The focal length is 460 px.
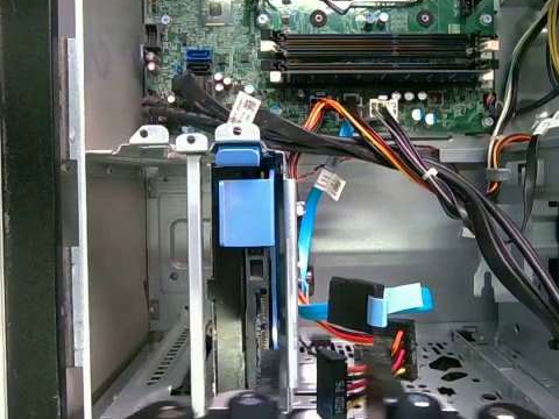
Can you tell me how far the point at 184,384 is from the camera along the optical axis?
0.770 feet

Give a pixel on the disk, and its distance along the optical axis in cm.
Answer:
(249, 286), 18.9 cm

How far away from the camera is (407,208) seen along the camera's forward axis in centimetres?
34.0

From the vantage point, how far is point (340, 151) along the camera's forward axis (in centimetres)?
26.9

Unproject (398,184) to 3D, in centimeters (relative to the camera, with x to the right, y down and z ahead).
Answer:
(8.9, -1.9, 33.9)

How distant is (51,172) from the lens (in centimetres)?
16.4

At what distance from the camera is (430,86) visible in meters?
0.314

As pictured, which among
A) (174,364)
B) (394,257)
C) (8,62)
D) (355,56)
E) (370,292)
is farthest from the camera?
(394,257)

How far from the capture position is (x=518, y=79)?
1.033ft

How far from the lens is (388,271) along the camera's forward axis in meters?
0.343

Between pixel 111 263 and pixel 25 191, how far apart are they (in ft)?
0.339

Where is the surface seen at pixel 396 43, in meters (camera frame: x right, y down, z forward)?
(0.080, -0.114, 0.307)

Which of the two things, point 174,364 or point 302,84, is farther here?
point 302,84

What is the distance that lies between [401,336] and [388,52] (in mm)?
199

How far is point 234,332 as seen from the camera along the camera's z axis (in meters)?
0.190

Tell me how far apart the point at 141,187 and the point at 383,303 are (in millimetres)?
203

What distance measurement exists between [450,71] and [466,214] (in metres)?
0.101

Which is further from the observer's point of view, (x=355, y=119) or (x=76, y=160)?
(x=355, y=119)
